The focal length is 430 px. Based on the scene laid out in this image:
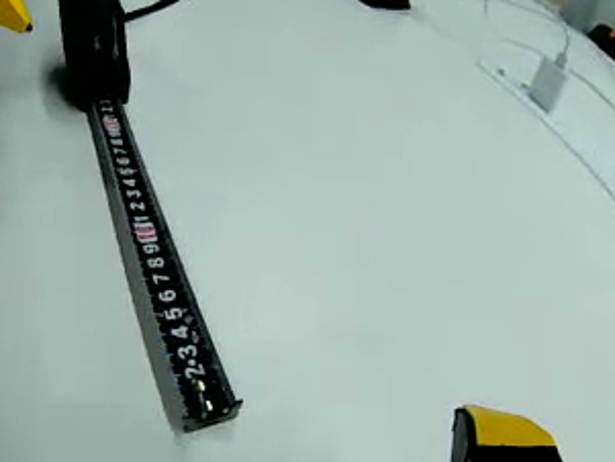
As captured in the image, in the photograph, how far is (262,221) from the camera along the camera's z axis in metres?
0.25

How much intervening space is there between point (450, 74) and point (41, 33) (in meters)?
0.42

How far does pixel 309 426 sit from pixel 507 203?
0.737 feet

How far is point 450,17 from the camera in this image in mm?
537

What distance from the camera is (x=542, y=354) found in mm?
235

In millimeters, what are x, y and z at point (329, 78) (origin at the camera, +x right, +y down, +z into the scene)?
(23, -130, 359)

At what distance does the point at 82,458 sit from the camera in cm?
14.8

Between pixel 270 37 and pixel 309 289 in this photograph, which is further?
pixel 270 37

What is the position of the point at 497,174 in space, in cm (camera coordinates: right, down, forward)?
(15.7, -4.2, 32.9)

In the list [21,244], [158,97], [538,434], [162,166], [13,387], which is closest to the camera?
[538,434]

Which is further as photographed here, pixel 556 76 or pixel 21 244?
pixel 556 76

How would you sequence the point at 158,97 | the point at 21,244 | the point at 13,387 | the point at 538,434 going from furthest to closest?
the point at 158,97 → the point at 21,244 → the point at 13,387 → the point at 538,434

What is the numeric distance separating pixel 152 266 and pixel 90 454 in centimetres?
9.5

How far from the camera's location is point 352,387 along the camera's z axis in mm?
201

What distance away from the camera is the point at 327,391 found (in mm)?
196

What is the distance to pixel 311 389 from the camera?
196 millimetres

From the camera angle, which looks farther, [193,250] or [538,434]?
[193,250]

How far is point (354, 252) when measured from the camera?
0.821ft

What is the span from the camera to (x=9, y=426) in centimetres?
14.5

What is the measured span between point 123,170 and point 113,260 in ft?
0.19

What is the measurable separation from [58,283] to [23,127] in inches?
5.50

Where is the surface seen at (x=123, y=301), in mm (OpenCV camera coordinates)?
(-89, 36, 199)

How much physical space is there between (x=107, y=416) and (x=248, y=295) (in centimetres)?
9.2
